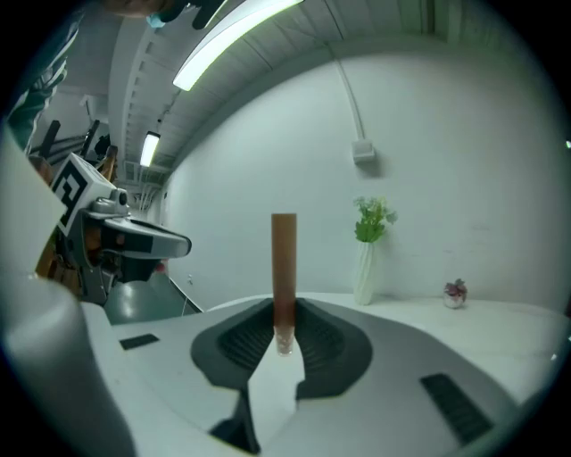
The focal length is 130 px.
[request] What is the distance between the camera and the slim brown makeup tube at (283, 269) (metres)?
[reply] In camera coordinates, the slim brown makeup tube at (283, 269) has a depth of 0.091 m.
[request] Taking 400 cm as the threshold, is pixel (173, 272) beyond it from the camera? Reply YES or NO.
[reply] NO
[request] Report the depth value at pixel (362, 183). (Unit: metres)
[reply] Measured from the camera, pixel (362, 183) is 0.493 m away.
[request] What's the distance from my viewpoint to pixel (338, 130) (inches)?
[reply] In this image, the depth of pixel (338, 130) is roughly 21.3 in.
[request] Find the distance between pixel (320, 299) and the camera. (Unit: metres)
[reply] In camera coordinates, pixel (320, 299) has a depth of 0.456 m.
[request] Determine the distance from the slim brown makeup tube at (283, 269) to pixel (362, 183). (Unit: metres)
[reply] The distance of the slim brown makeup tube at (283, 269) from pixel (362, 183) is about 0.556 m.
